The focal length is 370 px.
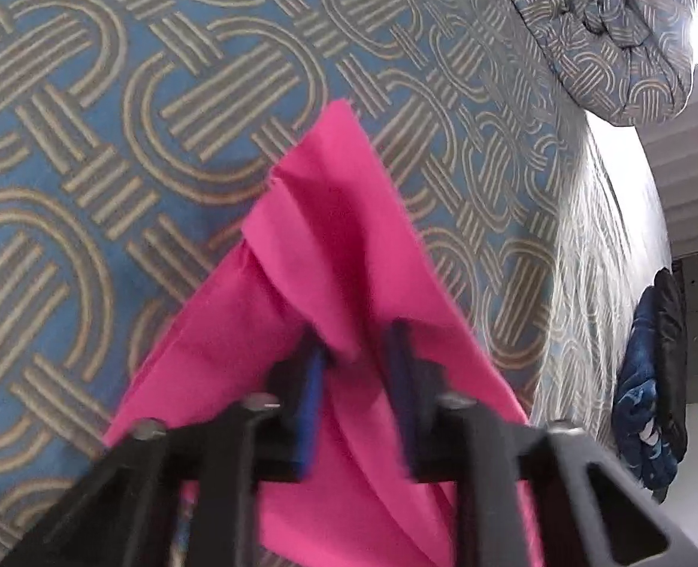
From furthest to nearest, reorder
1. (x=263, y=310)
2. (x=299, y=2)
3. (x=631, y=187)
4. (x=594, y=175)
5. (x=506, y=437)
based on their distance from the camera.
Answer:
1. (x=631, y=187)
2. (x=594, y=175)
3. (x=299, y=2)
4. (x=263, y=310)
5. (x=506, y=437)

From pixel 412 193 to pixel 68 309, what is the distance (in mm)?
143

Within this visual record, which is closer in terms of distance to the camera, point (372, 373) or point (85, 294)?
point (85, 294)

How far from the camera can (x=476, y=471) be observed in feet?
0.181

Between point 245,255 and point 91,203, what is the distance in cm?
5.1

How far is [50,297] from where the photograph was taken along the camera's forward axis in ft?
0.251

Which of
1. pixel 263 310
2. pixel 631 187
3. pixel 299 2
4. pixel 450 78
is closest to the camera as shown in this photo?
pixel 263 310

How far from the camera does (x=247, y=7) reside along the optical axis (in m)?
0.118

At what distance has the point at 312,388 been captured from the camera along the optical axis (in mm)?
84

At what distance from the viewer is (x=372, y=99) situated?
0.154 m

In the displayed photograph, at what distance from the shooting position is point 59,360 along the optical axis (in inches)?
3.00

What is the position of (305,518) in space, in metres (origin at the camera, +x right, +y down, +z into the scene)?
(-0.013, 0.074, 0.098)

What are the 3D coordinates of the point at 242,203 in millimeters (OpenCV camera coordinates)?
(-35, -25, 115)

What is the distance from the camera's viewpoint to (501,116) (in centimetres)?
22.6

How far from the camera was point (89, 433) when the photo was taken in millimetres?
78

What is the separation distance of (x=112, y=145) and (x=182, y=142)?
0.077ft

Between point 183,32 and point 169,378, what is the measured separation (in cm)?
11.8

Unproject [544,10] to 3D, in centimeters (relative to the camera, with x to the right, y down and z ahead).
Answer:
(23.1, -31.1, 29.7)

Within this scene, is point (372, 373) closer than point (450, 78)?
Yes

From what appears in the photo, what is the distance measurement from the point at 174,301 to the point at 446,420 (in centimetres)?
8.0

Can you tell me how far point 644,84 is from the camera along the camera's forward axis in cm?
28.8

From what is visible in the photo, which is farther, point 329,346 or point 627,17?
point 627,17

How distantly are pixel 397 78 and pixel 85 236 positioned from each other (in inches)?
6.20
